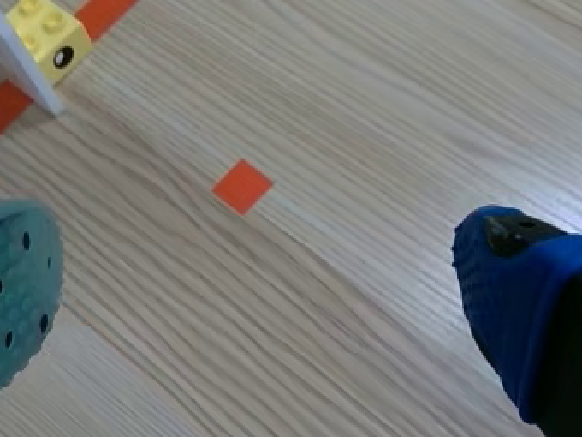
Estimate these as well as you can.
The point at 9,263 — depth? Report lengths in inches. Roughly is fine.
4 in
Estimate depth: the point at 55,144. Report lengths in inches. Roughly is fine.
12 in
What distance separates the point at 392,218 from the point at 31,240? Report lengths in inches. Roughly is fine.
7 in
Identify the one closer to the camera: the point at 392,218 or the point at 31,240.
The point at 31,240
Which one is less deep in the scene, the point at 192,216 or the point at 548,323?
The point at 548,323
